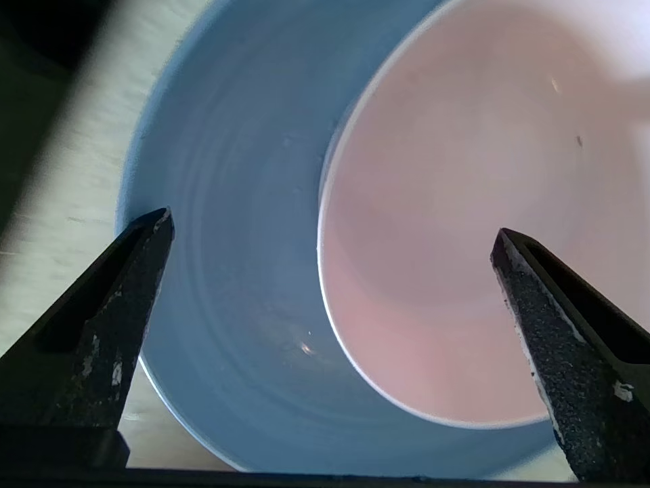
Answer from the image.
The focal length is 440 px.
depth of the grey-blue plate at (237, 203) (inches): 6
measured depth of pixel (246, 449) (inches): 6
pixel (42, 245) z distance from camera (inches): 5
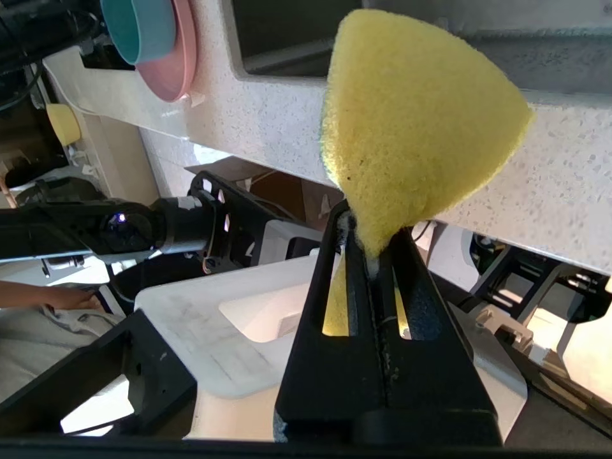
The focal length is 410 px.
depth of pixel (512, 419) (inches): 13
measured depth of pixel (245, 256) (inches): 24
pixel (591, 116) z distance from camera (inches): 9
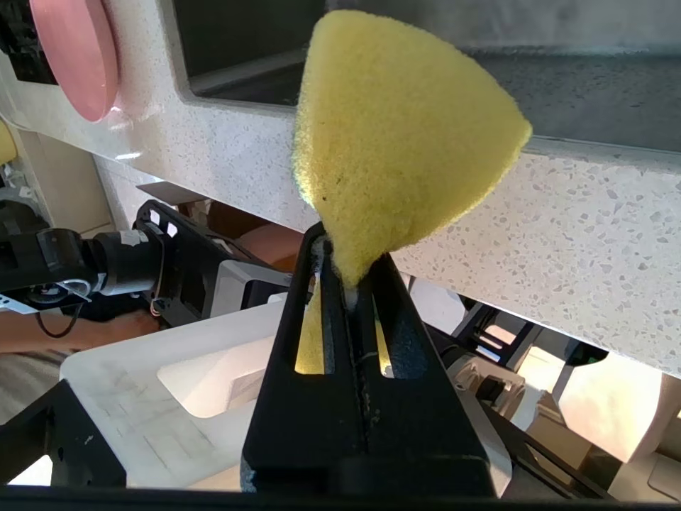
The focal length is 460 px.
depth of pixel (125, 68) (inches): 19
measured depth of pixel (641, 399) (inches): 36
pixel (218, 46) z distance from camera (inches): 18
